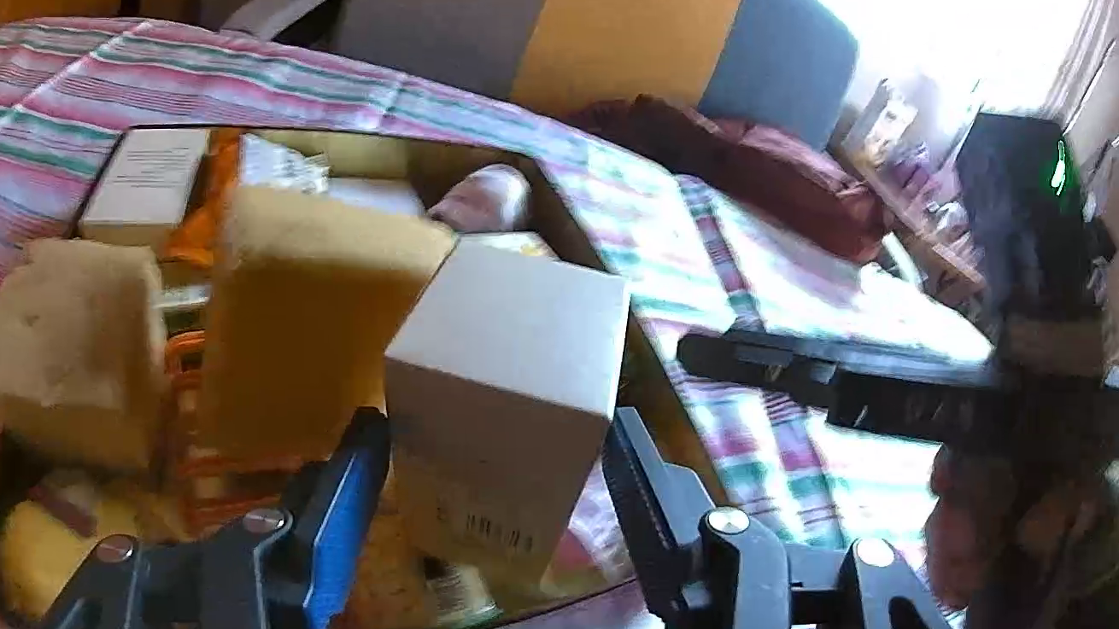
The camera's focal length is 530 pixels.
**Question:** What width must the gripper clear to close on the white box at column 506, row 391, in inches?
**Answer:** About 2 in

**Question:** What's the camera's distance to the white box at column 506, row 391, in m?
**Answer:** About 0.10 m

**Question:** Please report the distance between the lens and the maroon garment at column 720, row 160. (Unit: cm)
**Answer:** About 63 cm

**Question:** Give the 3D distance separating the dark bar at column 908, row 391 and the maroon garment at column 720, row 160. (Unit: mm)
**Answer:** About 596 mm

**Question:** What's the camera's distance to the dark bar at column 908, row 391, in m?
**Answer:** About 0.10 m

